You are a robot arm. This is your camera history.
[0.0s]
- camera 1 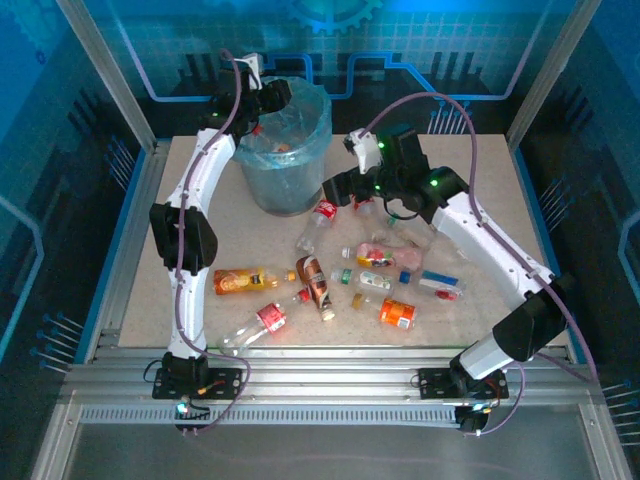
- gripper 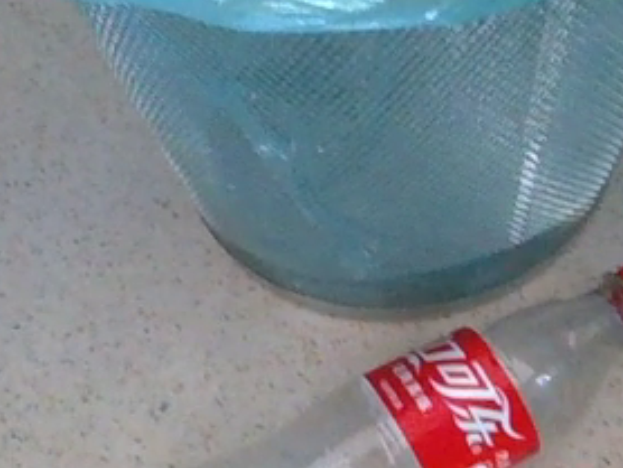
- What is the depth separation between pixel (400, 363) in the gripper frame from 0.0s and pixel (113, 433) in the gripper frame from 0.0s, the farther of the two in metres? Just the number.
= 0.060
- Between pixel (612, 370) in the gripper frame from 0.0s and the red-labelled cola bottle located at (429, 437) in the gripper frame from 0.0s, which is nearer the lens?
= red-labelled cola bottle located at (429, 437) in the gripper frame from 0.0s
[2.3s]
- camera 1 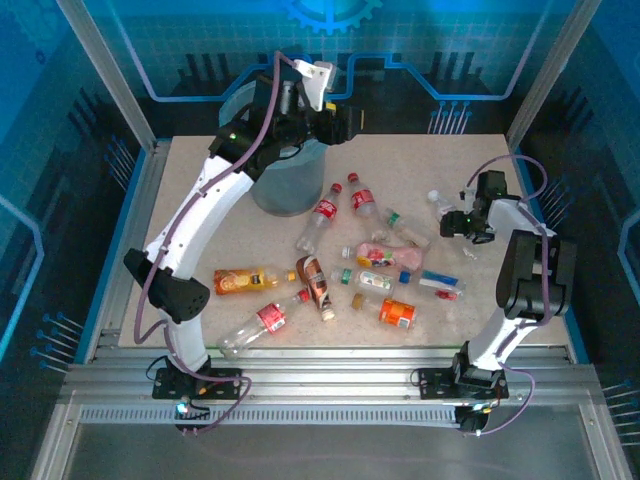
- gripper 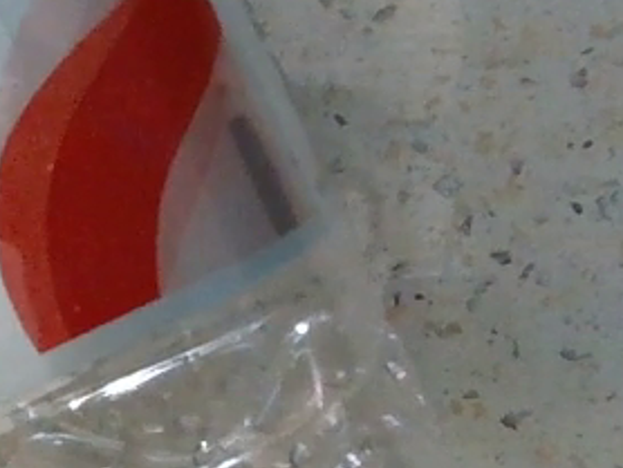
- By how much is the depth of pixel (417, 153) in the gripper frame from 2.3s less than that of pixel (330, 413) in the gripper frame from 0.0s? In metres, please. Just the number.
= 0.220
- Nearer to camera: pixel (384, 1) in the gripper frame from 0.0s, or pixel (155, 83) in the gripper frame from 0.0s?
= pixel (384, 1) in the gripper frame from 0.0s
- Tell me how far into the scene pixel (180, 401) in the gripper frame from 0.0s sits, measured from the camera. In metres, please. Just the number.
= 0.415
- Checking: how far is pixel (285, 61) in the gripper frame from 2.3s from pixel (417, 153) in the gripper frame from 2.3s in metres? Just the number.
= 0.023
